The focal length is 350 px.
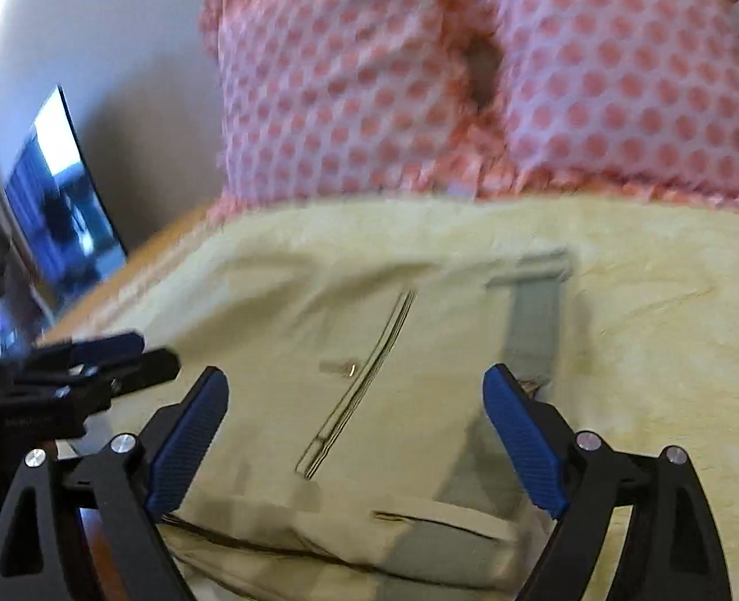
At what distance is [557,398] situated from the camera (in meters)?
0.149

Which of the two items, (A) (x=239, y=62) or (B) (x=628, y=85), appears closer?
(B) (x=628, y=85)

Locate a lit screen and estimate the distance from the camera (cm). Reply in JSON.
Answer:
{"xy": [61, 202], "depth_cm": 66.4}

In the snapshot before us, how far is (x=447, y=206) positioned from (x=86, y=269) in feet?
3.263

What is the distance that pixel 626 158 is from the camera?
28.0 centimetres

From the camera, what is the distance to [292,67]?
417 millimetres

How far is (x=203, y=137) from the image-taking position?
66.9cm

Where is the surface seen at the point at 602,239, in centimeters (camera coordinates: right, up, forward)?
(19.5, 4.8, 24.3)

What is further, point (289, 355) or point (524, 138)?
point (524, 138)

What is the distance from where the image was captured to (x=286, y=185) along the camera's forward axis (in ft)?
1.629

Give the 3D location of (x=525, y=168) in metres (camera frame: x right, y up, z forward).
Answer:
(0.184, 0.151, 0.360)

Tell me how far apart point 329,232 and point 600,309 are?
11.33 inches

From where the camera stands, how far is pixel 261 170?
501 mm

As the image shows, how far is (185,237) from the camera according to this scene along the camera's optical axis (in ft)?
1.782

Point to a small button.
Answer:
(351, 369)

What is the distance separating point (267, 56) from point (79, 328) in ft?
1.558

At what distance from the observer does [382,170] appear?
0.427 meters

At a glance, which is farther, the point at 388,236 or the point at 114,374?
the point at 388,236

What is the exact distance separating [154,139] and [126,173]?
0.208 meters
